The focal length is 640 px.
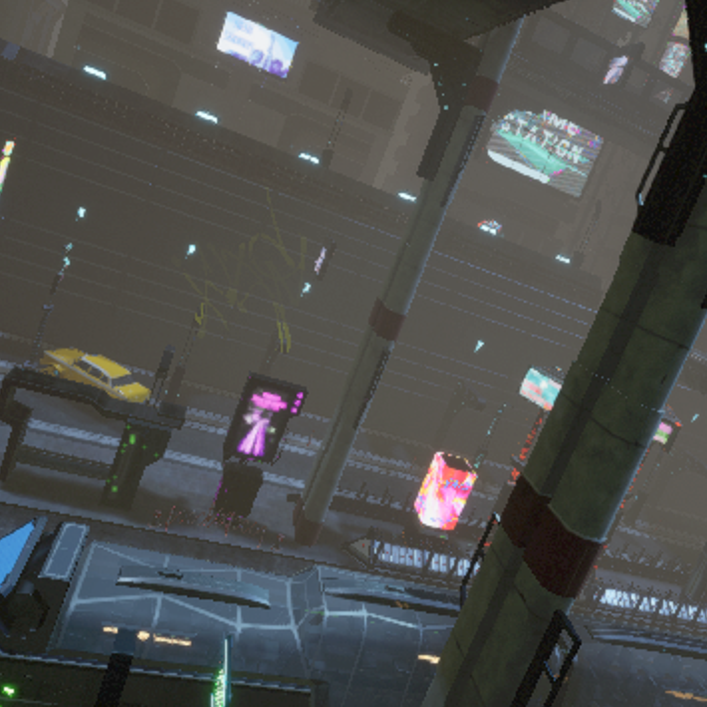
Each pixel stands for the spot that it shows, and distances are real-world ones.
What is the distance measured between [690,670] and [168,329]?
95.1 feet

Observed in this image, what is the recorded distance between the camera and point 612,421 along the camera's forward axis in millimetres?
10276

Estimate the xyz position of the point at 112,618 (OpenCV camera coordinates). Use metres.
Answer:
(-5.53, 6.11, 16.11)

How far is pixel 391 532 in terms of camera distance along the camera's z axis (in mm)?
29805

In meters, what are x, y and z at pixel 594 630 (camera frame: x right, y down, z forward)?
(6.86, 7.72, 18.05)

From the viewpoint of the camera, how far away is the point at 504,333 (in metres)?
40.1

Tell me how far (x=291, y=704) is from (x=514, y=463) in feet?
55.3

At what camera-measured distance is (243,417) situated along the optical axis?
24.9 m

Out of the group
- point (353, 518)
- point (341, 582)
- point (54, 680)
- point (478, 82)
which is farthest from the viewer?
point (353, 518)

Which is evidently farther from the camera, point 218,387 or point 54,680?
point 218,387

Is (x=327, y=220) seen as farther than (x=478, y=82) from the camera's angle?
Yes

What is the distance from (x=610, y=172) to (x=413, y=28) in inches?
1600

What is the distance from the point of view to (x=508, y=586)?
12.3 meters

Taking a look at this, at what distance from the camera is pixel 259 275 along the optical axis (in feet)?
120

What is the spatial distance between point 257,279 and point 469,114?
716 inches

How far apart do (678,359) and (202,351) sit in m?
31.0

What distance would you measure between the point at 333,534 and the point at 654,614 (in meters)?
16.0

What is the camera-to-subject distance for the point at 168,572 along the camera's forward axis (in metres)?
15.1

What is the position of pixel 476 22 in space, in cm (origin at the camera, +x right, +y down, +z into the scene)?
(393, -1047, 1903)

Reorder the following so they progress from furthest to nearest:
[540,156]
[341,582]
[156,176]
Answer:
[540,156], [156,176], [341,582]

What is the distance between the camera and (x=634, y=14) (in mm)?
43376

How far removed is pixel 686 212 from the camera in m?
9.69

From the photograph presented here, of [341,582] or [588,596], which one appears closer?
[341,582]
